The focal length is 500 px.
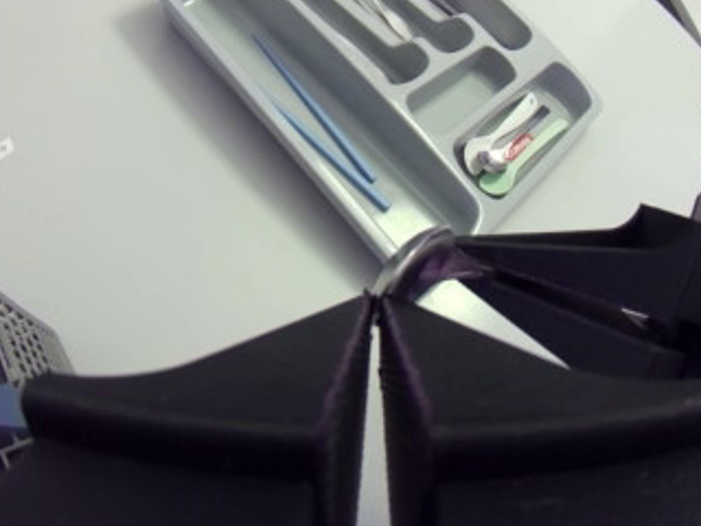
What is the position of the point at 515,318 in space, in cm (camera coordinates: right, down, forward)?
(5.0, 1.8, 14.5)

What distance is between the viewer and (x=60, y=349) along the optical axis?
11.30 inches

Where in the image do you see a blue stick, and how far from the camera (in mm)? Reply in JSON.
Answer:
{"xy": [318, 115], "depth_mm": 388}

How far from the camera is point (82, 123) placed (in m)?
0.350

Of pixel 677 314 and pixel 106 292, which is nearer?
pixel 677 314

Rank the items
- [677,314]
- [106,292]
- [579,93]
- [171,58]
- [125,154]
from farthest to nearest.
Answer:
[579,93] > [171,58] > [125,154] > [106,292] > [677,314]

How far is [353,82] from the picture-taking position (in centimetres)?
36.8

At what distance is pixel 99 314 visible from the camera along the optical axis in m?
0.308

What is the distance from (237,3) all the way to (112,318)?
1.001 feet

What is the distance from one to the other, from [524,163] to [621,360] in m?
0.307

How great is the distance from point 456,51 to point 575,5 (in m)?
0.256

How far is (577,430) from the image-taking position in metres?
0.038

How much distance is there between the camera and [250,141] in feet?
1.227

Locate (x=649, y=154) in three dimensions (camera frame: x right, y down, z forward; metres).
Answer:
(0.323, -0.106, 0.457)

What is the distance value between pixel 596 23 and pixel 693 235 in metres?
0.547

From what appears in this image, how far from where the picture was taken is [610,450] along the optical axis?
0.039 meters

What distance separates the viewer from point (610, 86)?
482 millimetres

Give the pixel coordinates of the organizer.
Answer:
(220, 27)

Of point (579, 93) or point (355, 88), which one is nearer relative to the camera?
point (355, 88)

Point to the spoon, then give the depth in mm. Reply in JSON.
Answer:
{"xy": [428, 253], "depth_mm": 126}
